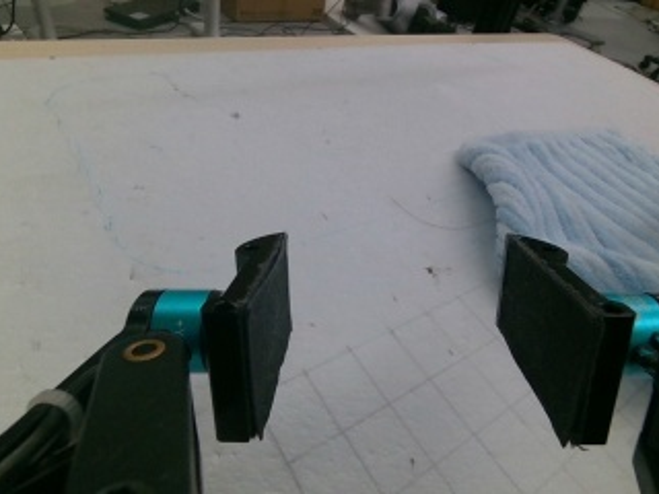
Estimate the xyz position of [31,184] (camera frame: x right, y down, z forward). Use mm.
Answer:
(-130, -28, 201)

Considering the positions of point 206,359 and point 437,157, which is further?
point 437,157

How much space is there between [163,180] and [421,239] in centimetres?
12.8

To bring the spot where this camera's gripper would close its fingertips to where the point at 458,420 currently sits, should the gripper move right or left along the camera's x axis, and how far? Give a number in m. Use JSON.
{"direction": "right", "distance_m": 0.029}

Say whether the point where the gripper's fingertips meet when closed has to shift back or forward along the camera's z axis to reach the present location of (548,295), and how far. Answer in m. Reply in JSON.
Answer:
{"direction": "back", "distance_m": 0.031}

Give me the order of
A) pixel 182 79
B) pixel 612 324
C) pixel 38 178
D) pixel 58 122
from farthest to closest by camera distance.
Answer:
pixel 182 79, pixel 58 122, pixel 38 178, pixel 612 324

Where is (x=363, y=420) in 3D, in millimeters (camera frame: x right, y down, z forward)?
(11, 57, 146)

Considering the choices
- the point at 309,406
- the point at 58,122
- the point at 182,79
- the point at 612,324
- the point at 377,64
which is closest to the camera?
the point at 612,324

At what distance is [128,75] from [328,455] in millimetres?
264

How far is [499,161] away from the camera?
0.261m

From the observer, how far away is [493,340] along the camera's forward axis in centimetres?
18.1

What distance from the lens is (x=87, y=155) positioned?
22.2 centimetres

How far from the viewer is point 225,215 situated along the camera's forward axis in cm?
20.8

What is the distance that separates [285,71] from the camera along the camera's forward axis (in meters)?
0.338

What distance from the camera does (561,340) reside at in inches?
3.01

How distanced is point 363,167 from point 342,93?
9.7 cm

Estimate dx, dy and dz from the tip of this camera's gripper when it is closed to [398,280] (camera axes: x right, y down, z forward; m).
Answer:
(0.015, 0.008, 0.084)

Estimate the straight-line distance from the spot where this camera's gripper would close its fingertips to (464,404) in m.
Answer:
0.073

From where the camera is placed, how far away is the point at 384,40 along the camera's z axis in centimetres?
44.0

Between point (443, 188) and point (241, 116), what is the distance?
0.427 feet

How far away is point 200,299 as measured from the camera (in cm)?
7.9

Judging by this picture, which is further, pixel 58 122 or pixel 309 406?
pixel 58 122

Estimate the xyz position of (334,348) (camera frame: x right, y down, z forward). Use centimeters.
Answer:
(0.2, 3.8, 16.5)

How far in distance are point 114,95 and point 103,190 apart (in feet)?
0.302

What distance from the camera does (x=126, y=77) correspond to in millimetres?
288

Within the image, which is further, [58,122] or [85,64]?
[85,64]

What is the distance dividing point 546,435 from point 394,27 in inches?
100.99
